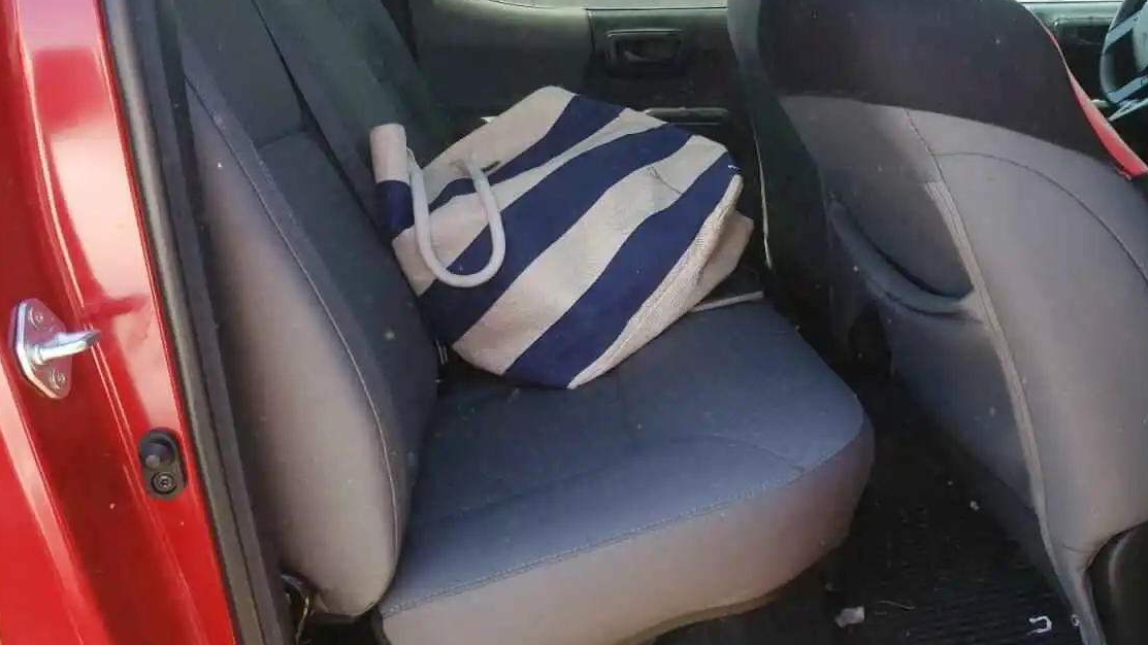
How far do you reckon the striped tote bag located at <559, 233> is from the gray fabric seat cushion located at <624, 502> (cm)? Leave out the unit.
40.3
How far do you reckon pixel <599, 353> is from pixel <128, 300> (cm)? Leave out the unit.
62.0
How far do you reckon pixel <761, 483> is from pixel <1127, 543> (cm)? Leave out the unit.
37.9
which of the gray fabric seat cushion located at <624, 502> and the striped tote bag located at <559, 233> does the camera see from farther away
striped tote bag
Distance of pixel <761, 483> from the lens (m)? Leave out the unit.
1.739
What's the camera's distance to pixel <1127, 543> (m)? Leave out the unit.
1.781
